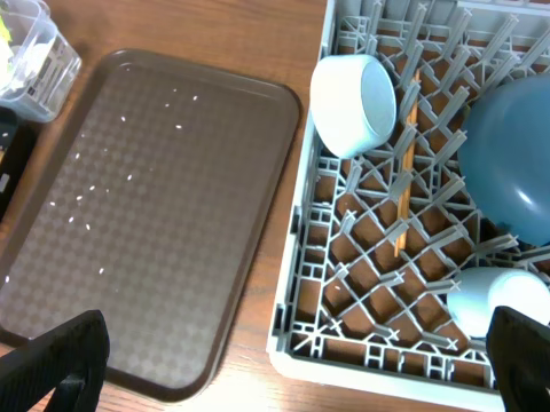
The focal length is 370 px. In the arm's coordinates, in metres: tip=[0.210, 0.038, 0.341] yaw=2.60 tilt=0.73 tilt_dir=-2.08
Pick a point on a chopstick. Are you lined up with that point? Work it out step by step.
Chopstick: at (408, 159)
Spot straight below the gripper: (310, 325)
Offset right in the image ≈ 0.119 m
Offset up in the image ≈ 0.193 m
Image right, in the arm's axes = (cos(yaw), sin(yaw)) = (cos(2.60), sin(2.60)) = (-0.857, 0.516)
Image up, in the arm's axes = (-sin(yaw), cos(yaw)) = (-0.516, -0.857)
Move = offset right × image right + offset up × image up = 0.119 × (-0.857, 0.516) + 0.193 × (-0.516, -0.857) = (-0.202, -0.104) m
Target = tip + move = (0.210, 0.038) + (-0.202, -0.104) = (0.008, -0.066) m
Length of the move = √((-0.202)² + (-0.104)²) = 0.227 m
Lined up (within 0.02 m)? 0.227 ≥ 0.02, so no
